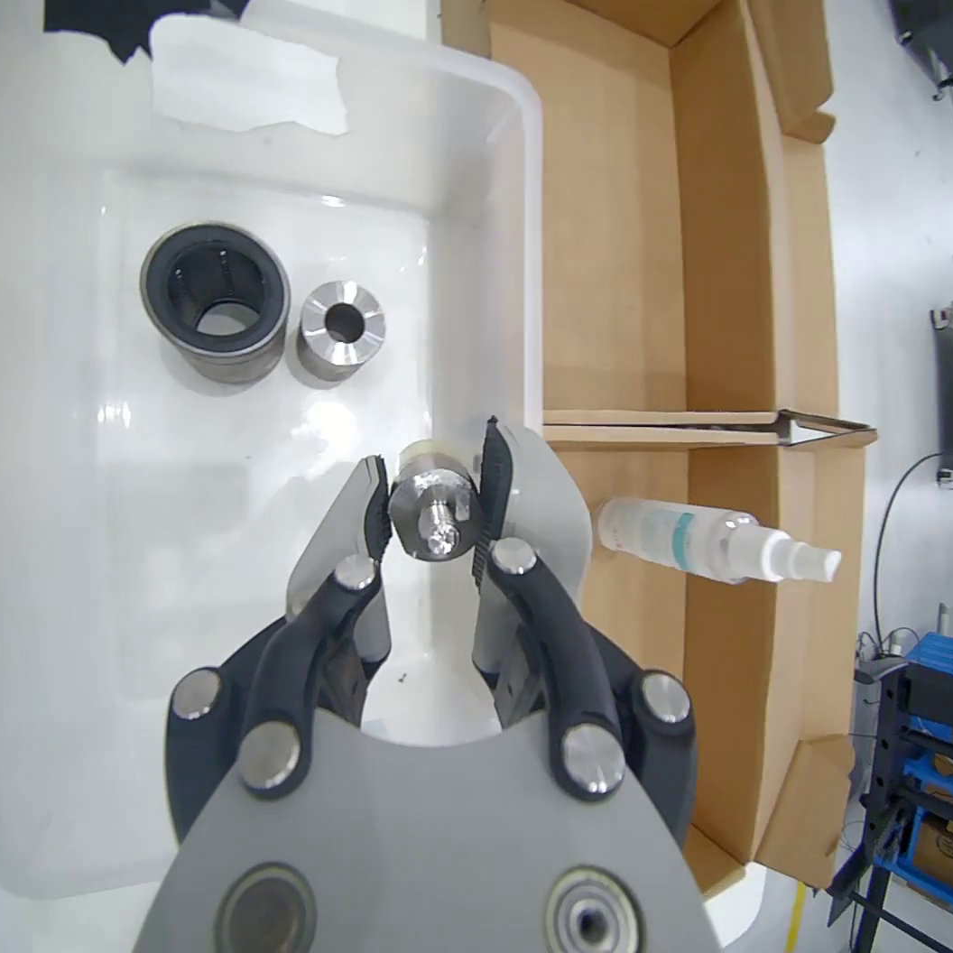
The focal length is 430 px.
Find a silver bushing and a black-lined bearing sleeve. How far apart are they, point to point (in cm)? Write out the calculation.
Silver bushing: at (341, 330), depth ~ 20.8 cm
Black-lined bearing sleeve: at (215, 301), depth ~ 21.4 cm
Difference across the image ~ 6.7 cm
Depth difference = 21.4 - 20.8 = 0.6 cm
Straight-line distance = sqrt(difference across the image**2 + depth difference**2) = sqrt(6.7**2 + 0.6**2) = 6.7 cm
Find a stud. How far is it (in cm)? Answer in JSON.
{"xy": [420, 501], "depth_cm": 11.0}
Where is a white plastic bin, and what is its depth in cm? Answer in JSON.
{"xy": [520, 271], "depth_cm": 18.1}
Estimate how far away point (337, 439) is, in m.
0.25
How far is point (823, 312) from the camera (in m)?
0.44
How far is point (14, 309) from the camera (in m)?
0.18
